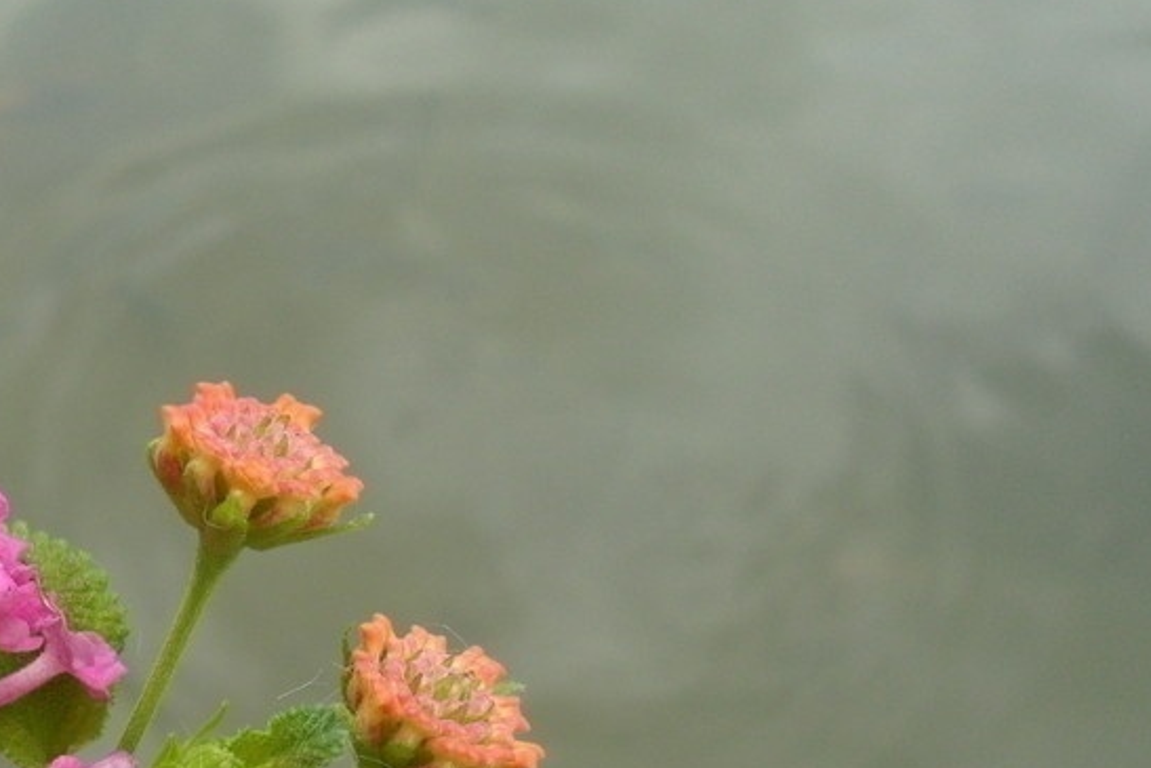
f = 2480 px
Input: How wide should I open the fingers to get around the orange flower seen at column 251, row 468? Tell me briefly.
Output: About 10 millimeters, judging by the image.
